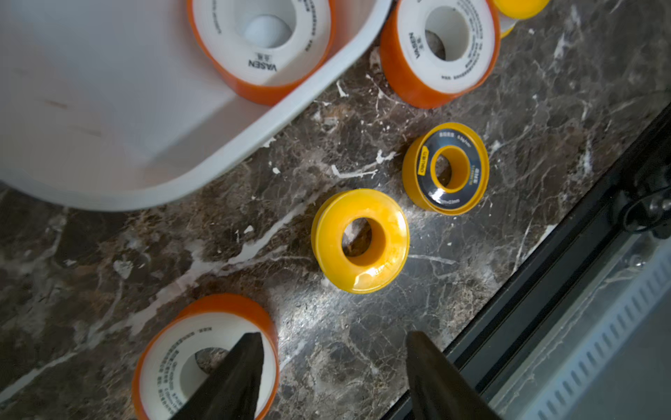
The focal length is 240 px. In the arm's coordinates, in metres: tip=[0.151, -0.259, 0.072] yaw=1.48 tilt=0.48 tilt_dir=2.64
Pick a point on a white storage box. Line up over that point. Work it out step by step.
White storage box: pixel (124, 121)
Spot straight below the gripper: (313, 286)
Gap right in the picture ~ -0.104 m
Gap up in the picture ~ 0.095 m
Picture right, in the arm's axes = (cos(yaw), sin(yaw)) = (cos(1.48), sin(1.48)) = (0.091, 0.996)
Picture up, in the arm's axes = (-sin(yaw), cos(yaw)) = (-0.996, 0.091)
Move = gap right * picture right + gap up * picture up = -0.104 * (0.091, 0.996) + 0.095 * (-0.996, 0.091) = (-0.104, -0.095) m
Target = tip + move = (0.151, -0.259) + (-0.104, -0.095) = (0.047, -0.354) m
Distance to move = sqrt((-0.104)**2 + (-0.095)**2) = 0.141 m
Lined up before the move (within 0.02 m)? 0.141 >= 0.02, so no
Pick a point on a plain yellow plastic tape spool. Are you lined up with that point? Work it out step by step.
Plain yellow plastic tape spool: pixel (364, 273)
Spot straight below the gripper: (313, 286)
Gap right in the picture ~ 0.028 m
Gap up in the picture ~ 0.013 m
Picture right, in the arm's axes = (cos(yaw), sin(yaw)) = (cos(1.48), sin(1.48)) = (0.091, 0.996)
Picture up, in the arm's axes = (-sin(yaw), cos(yaw)) = (-0.996, 0.091)
Move = gap right * picture right + gap up * picture up = 0.028 * (0.091, 0.996) + 0.013 * (-0.996, 0.091) = (-0.010, 0.029) m
Target = tip + move = (0.151, -0.259) + (-0.010, 0.029) = (0.141, -0.230) m
Distance to move = sqrt((-0.010)**2 + 0.029**2) = 0.031 m
Lined up (within 0.02 m)? 0.031 >= 0.02, so no
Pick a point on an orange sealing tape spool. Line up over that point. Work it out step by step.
Orange sealing tape spool: pixel (264, 27)
Spot straight below the gripper: (313, 286)
Gap right in the picture ~ -0.029 m
Gap up in the picture ~ 0.151 m
Picture right, in the arm's axes = (cos(yaw), sin(yaw)) = (cos(1.48), sin(1.48)) = (0.091, 0.996)
Picture up, in the arm's axes = (-sin(yaw), cos(yaw)) = (-0.996, 0.091)
Move = gap right * picture right + gap up * picture up = -0.029 * (0.091, 0.996) + 0.151 * (-0.996, 0.091) = (-0.153, -0.015) m
Target = tip + move = (0.151, -0.259) + (-0.153, -0.015) = (-0.002, -0.274) m
Distance to move = sqrt((-0.153)**2 + (-0.015)**2) = 0.154 m
Lined up before the move (within 0.02 m)? 0.154 >= 0.02, so no
